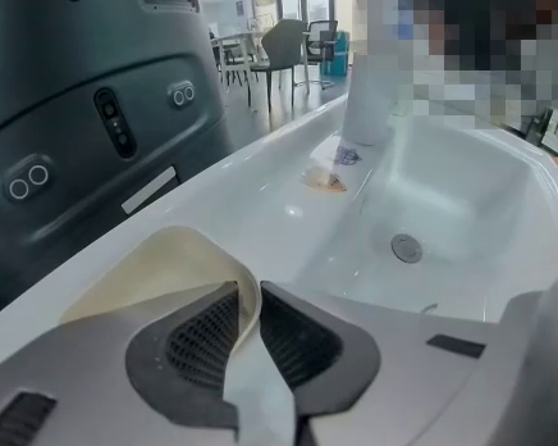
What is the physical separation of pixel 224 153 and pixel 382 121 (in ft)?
0.960

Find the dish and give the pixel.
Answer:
(160, 272)

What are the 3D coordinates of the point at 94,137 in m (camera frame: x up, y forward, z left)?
(0.086, 0.139, 0.200)

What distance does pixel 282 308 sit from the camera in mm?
91

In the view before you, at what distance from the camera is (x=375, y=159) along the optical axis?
0.224 meters

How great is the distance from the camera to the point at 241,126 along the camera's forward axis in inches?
62.93

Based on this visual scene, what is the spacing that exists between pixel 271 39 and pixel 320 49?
1.505 m

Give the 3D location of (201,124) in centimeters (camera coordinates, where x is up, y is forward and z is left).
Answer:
(16.7, 28.5, 13.1)

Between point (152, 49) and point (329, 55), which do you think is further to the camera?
point (329, 55)

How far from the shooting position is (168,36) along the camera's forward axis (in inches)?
6.23

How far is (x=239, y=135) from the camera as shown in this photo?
4.912ft

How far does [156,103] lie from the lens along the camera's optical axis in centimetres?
19.3

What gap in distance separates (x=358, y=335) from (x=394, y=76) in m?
0.265

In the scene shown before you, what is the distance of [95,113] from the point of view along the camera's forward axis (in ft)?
0.421

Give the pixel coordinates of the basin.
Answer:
[460, 183]

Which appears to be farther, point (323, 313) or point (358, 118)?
point (358, 118)

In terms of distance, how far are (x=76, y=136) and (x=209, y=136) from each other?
0.222 meters

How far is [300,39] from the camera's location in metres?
1.251

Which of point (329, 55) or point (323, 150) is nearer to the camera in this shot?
point (323, 150)
